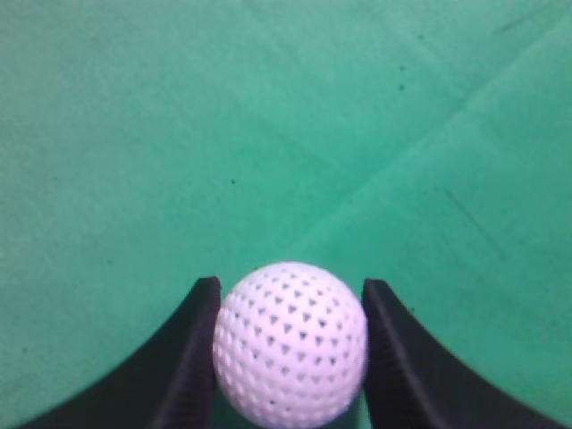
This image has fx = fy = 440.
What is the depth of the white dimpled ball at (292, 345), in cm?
10.1
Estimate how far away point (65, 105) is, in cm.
13.6
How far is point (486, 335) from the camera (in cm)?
14.5
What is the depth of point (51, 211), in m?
0.134
